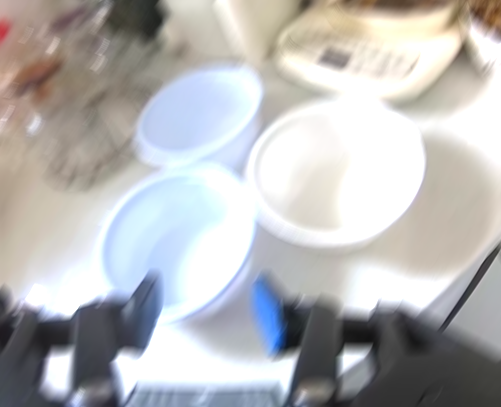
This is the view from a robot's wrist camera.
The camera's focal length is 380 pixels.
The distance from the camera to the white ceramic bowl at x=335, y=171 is 285 millimetres.
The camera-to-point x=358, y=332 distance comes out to 89 millimetres.
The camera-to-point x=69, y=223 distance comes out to 346 millimetres.
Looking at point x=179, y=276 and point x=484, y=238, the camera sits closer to point x=484, y=238.
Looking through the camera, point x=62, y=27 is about 349 millimetres away.
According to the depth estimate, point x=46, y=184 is 397 millimetres from the camera.
